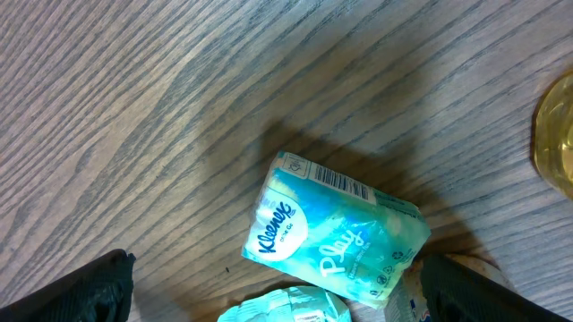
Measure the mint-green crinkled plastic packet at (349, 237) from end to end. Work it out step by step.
Physical span ≈ 7.3 cm
Edges: (258, 201), (410, 262)
Apparent span = √((410 - 258)² + (262 - 201)²) = 164 px
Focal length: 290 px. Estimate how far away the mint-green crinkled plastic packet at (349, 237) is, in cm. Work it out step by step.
Depth = focal length · physical span / apparent span = 290 · 7.3 / 164 = 12.9 cm
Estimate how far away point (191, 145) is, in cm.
15.3
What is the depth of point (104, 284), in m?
0.080
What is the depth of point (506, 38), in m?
0.113
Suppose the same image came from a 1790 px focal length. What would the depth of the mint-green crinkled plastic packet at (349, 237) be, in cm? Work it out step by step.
Depth = focal length · physical span / apparent span = 1790 · 7.3 / 164 = 79.7 cm
